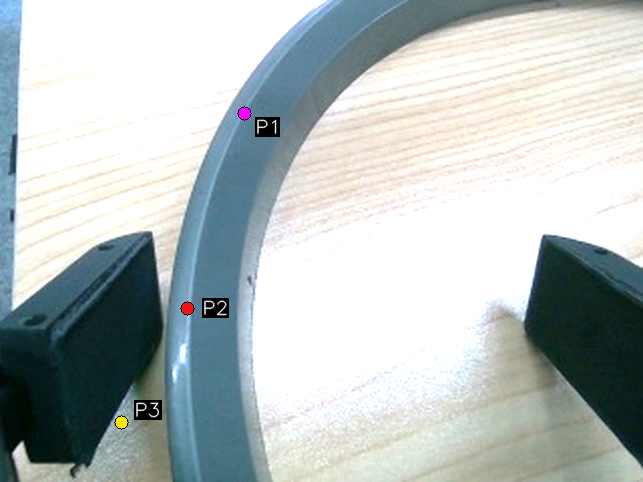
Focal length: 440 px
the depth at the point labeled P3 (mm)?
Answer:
89 millimetres.
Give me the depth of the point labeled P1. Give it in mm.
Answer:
95 millimetres.
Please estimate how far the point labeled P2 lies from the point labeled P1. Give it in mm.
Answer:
45 millimetres.
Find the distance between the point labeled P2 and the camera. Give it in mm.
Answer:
74 millimetres.
